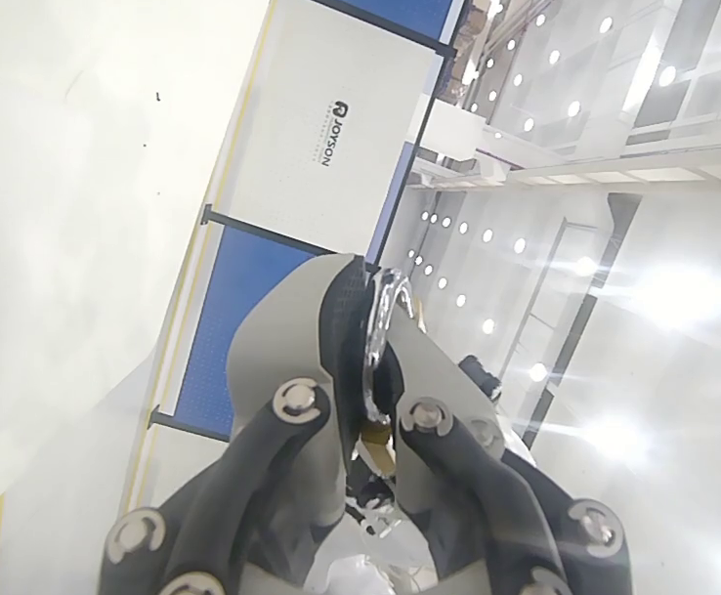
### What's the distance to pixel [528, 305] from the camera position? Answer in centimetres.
745.8 cm.

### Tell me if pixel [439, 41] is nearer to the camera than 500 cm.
Yes.

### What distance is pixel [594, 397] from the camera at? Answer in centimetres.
618.4 cm.

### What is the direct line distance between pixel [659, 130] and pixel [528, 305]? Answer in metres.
3.067 m.

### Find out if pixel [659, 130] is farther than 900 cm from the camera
No.

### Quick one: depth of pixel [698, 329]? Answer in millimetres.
5209 mm.

